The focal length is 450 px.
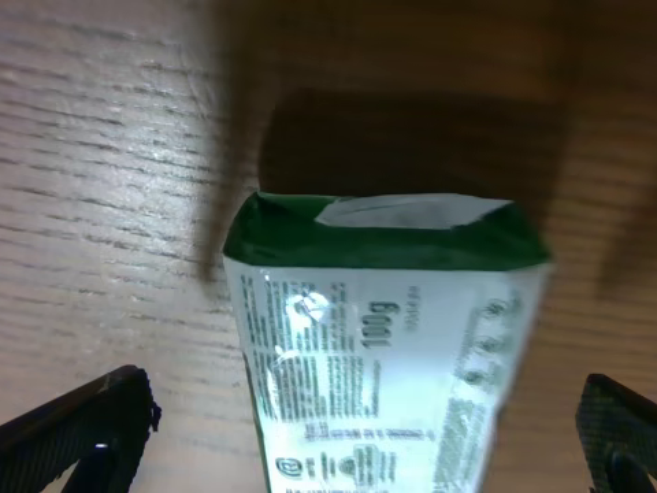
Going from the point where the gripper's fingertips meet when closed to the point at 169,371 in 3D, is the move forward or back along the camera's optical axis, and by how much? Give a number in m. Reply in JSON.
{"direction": "forward", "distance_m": 0.035}

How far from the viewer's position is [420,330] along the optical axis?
76 mm

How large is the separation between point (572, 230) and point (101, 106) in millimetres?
101

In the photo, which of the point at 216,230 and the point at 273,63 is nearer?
the point at 273,63

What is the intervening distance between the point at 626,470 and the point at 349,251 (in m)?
0.07

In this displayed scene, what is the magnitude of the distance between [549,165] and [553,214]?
12 millimetres

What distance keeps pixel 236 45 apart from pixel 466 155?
4.8 cm

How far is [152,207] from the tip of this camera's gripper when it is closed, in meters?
0.06

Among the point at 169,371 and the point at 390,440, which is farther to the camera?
the point at 169,371

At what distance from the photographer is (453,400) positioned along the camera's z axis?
8.5 centimetres

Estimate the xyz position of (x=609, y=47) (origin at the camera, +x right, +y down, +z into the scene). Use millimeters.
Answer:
(50, -35, 75)

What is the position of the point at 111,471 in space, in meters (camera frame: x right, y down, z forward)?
(-0.041, 0.043, 0.087)

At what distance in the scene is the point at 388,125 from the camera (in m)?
0.09

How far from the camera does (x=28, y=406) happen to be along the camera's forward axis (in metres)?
0.14

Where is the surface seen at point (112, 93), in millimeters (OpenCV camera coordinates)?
(-41, -29, 87)

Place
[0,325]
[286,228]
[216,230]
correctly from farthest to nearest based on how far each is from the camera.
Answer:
[0,325] > [216,230] > [286,228]

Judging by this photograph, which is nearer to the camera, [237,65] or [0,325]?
[237,65]

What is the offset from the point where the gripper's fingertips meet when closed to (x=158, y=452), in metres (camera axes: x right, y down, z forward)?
(-0.063, 0.034, 0.057)

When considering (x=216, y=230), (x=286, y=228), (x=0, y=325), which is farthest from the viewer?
(x=0, y=325)

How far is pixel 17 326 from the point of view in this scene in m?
0.12

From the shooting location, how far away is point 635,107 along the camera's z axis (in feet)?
0.26

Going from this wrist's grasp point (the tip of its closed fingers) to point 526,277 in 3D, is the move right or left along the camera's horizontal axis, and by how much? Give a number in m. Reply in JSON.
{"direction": "right", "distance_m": 0.025}

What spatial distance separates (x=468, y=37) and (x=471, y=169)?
25 mm

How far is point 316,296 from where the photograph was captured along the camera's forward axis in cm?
7.3

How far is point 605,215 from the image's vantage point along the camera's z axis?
0.09 m

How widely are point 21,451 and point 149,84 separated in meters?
0.06

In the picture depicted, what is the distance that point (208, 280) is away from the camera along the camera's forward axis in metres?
0.11
